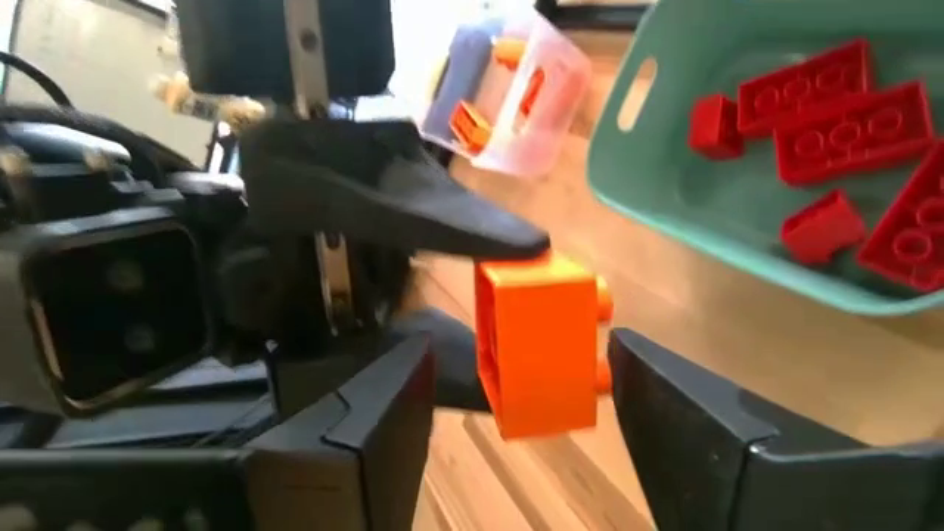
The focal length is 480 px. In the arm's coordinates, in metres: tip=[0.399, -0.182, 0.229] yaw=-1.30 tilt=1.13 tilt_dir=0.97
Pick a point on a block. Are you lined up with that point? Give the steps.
Block: pixel (539, 350)
Going straight down, the gripper lands at: (527, 348)
Offset right in the image ≈ 0.004 m
Offset up in the image ≈ -0.001 m
Image right, in the arm's axes = (cos(yaw), sin(yaw)) = (cos(-1.30), sin(-1.30)) = (0.267, -0.964)
Image up, in the arm's axes = (-sin(yaw), cos(yaw)) = (0.964, 0.267)
Move = offset right × image right + offset up × image up = 0.004 × (0.267, -0.964) + (-0.001) × (0.964, 0.267) = (0.000, -0.004) m
New position = tip + move = (0.399, -0.182) + (0.000, -0.004) = (0.399, -0.186) m
Length of the move = √(0.000² + (-0.004)²) = 0.004 m
Lined up (within 0.02 m)? 0.004 < 0.02, so yes
